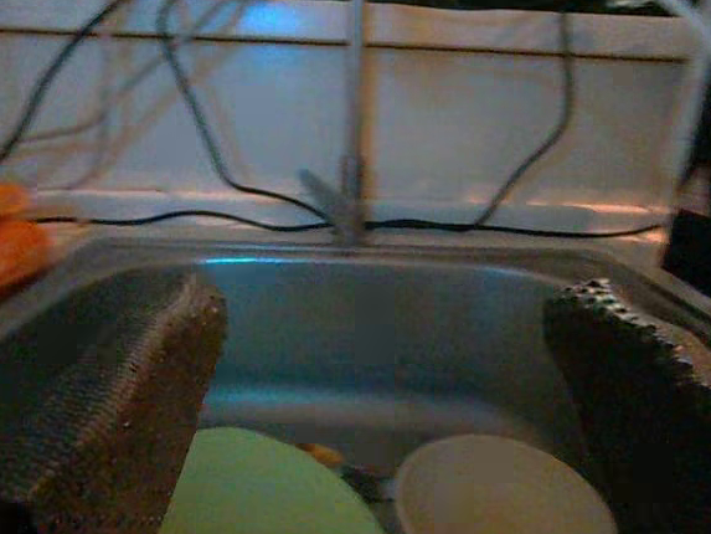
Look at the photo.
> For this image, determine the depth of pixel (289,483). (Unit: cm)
roughly 42.6 cm
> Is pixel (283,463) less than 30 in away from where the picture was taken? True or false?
true
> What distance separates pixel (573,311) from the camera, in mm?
roughly 89 mm
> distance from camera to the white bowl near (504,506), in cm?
roughly 40.4 cm
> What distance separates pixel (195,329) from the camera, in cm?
roughly 8.1 cm
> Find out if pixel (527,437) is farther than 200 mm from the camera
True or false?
true
